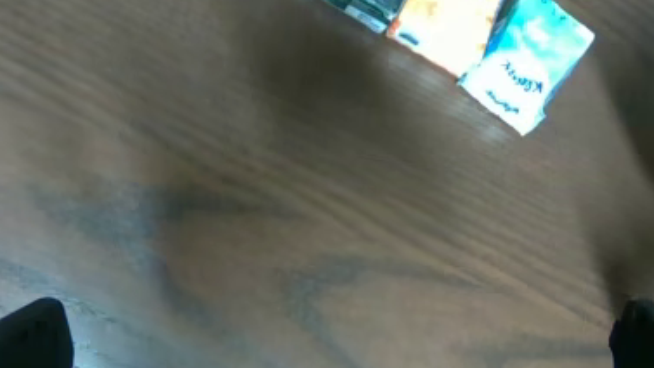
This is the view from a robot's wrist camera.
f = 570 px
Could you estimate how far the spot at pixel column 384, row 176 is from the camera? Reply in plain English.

30 cm or so.

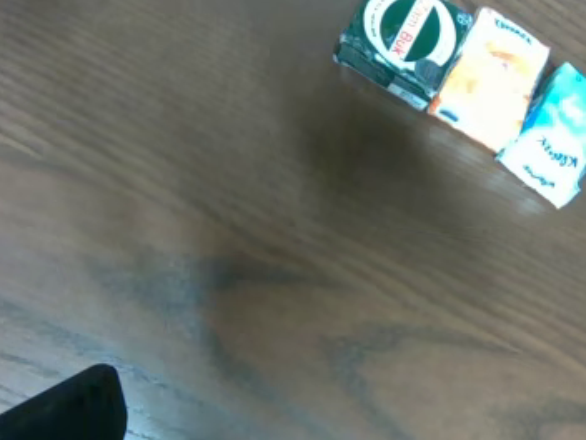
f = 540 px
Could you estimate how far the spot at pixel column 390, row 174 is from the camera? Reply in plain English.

31 cm or so.

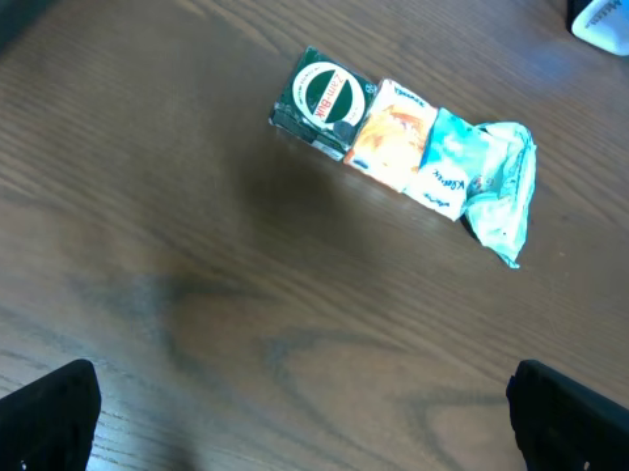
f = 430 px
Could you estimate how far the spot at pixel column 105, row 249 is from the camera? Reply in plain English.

26 cm or so.

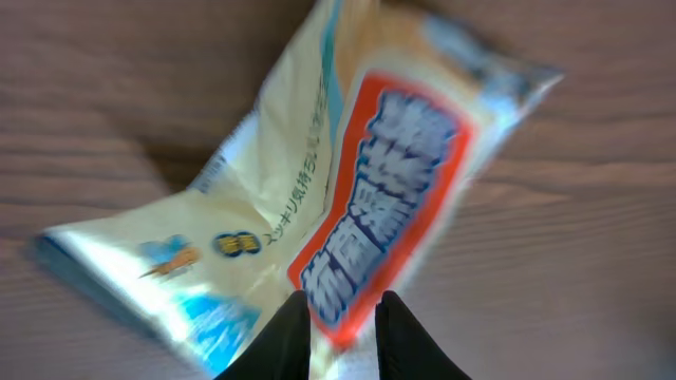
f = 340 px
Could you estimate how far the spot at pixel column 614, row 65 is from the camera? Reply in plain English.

21 cm or so.

